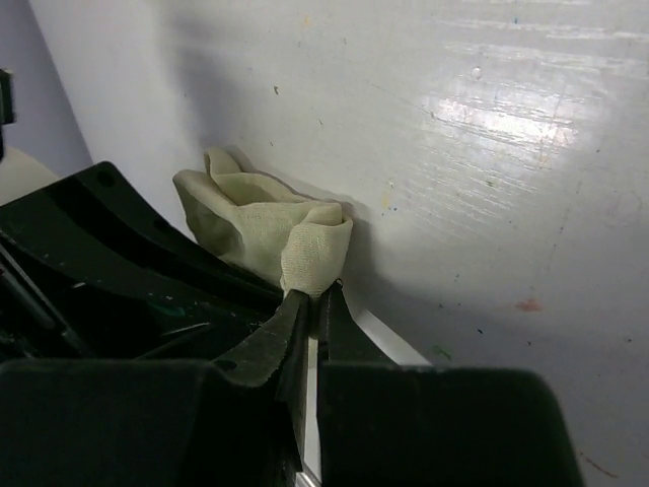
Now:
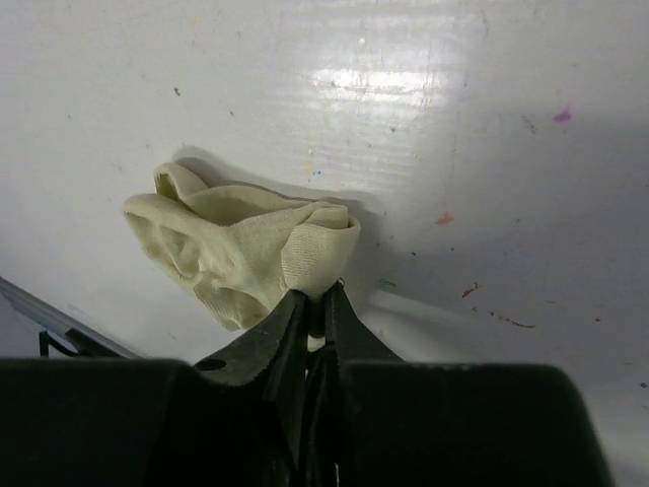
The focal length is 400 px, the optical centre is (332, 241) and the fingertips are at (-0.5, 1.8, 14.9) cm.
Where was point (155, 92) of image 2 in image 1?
[258, 87]
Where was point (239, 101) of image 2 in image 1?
[330, 113]
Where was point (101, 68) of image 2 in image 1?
[218, 54]
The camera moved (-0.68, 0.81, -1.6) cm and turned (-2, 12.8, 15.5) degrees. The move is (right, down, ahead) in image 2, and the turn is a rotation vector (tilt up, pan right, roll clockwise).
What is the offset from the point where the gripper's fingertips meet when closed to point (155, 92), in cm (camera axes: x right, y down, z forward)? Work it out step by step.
Same point in image 1: (258, 87)
Lens distortion: small
With the camera's turn undone = (258, 87) rotated by (2, -12.8, -15.5) degrees = (113, 98)
Disparity in x = 113 - 155 = -42 px
Pixels from centre = 113 - 332 = -219 px
Depth = (focal length · move right - pixels from centre · move ahead) / disparity = (400 · (-0.68) - (-219) · (-1.6)) / (-42) = (-272 - 350.4) / (-42) = -622.4 / (-42) = 14.8 cm
Right of the camera = (x - centre x) · depth / focal length = (155 - 332) · 14.8 / 400 = -6.5 cm
Down from the camera = (y - centre y) · depth / focal length = (92 - 241) · 14.8 / 400 = -5.5 cm
Offset = (right, down, depth) - fingertips = (-6.5, -5.5, 14.8) - (-0.5, 1.8, 14.9) = (-6.0, -7.3, -0.1) cm
Between the fingers? no
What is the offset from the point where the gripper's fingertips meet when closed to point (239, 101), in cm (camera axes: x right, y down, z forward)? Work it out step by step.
Same point in image 1: (330, 113)
Lens distortion: small
With the camera's turn undone = (330, 113) rotated by (2, -12.8, -15.5) degrees = (201, 110)
Disparity in x = 201 - 239 = -38 px
Pixels from centre = 201 - 332 = -131 px
Depth = (focal length · move right - pixels from centre · move ahead) / disparity = (400 · (-0.68) - (-131) · (-1.6)) / (-38) = (-272 - 209.6) / (-38) = -481.6 / (-38) = 12.7 cm
Right of the camera = (x - centre x) · depth / focal length = (239 - 332) · 12.7 / 400 = -3.0 cm
Down from the camera = (y - centre y) · depth / focal length = (101 - 241) · 12.7 / 400 = -4.4 cm
Offset = (right, down, depth) - fingertips = (-3.0, -4.4, 12.7) - (-0.5, 1.8, 14.9) = (-2.5, -6.2, -2.2) cm
Between the fingers? no
